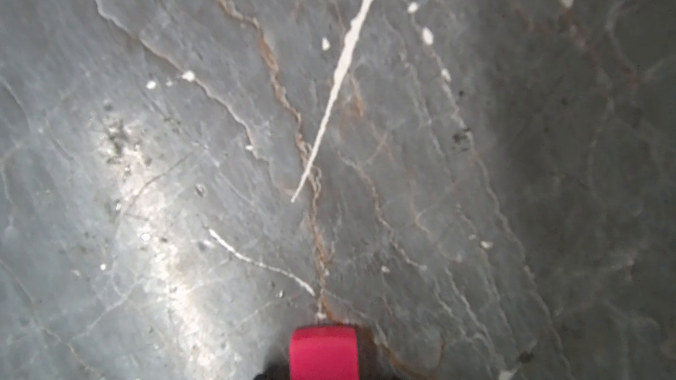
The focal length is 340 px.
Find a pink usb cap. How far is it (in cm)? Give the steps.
Position in the image: (326, 364)
Endpoints: (289, 368), (358, 364)
Size in pixels = sqrt((358 - 289)^2 + (368 - 364)^2) = 69 px
Physical size ≈ 1.8 cm
Depth = focal length * physical size / size in pixels = 340 * 1.8 / 69 = 8.9 cm
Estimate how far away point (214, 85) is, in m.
0.084
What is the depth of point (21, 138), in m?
0.087
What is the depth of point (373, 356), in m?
0.095
